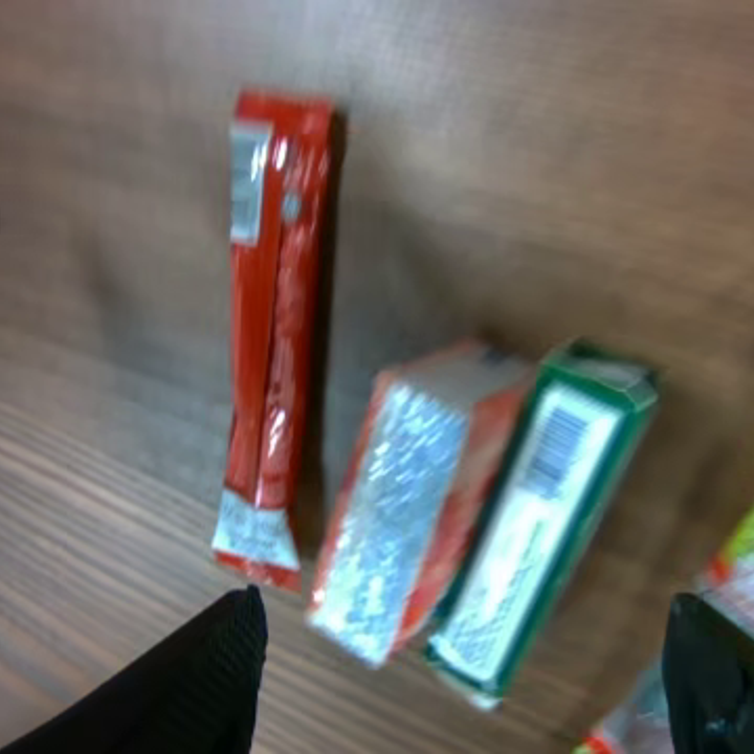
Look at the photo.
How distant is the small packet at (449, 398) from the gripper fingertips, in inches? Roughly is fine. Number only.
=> 2
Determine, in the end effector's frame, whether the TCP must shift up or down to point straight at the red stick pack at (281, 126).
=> up
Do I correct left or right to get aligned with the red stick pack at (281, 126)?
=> left
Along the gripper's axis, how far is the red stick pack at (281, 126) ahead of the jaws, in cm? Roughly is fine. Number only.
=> 13
